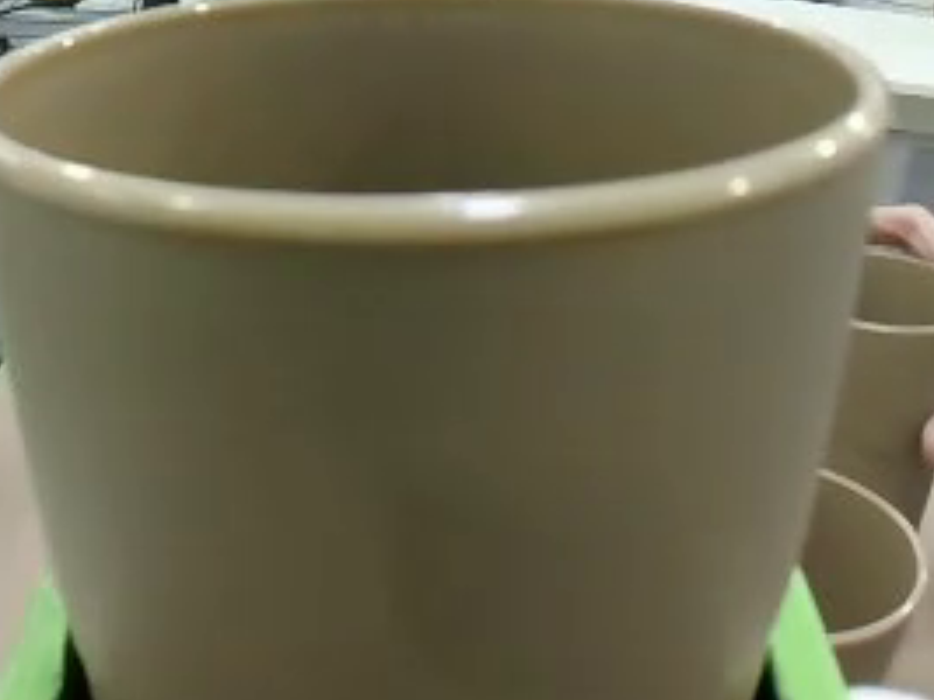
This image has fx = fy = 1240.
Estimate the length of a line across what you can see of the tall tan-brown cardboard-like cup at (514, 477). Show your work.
Real span ≈ 6.8 cm
Edge pixels: (33, 482), (813, 474)
Apparent span = √((813 − 33)² + (482 − 474)²) = 780 px
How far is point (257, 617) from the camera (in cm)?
9.5
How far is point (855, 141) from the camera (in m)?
0.09
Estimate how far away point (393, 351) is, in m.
0.08
